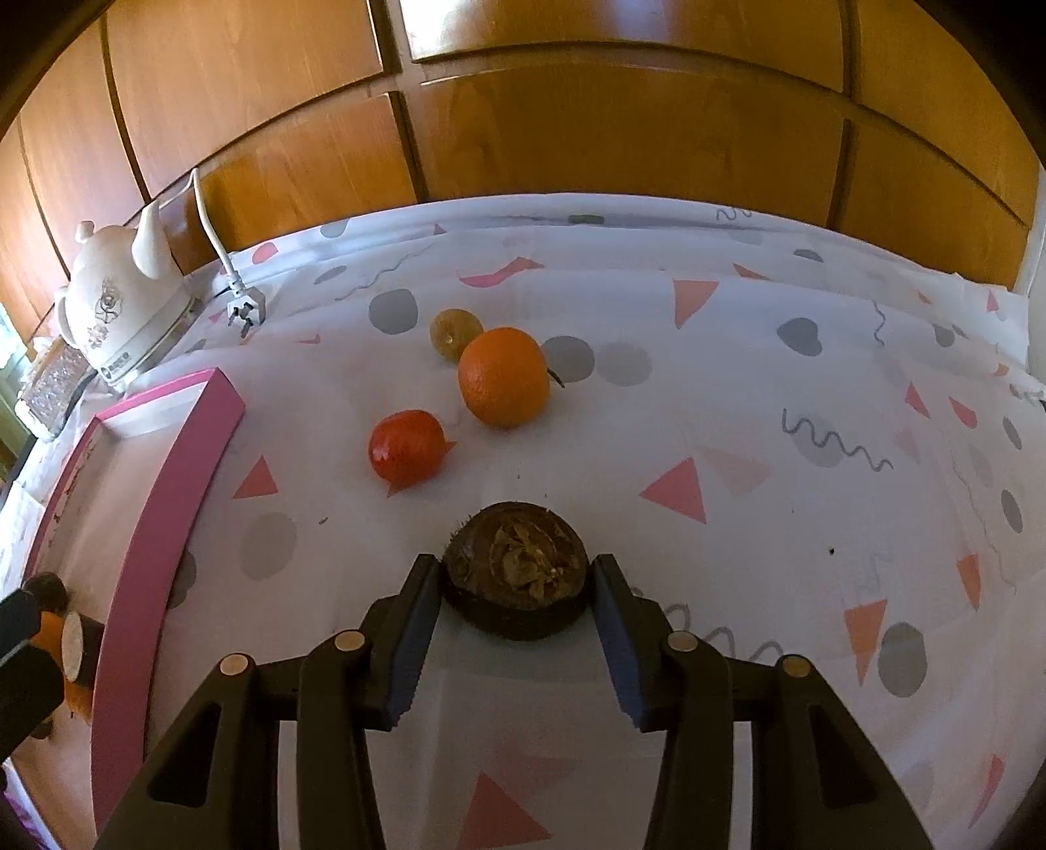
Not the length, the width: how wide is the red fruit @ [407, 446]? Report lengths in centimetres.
3.0 cm.
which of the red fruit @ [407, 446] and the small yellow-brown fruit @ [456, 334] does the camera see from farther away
The small yellow-brown fruit.
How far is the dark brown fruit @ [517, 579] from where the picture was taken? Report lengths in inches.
4.1 in.
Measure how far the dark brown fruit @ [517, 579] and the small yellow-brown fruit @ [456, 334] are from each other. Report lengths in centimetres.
12.3 cm.
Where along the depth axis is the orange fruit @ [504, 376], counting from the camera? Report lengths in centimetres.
14.6 cm.
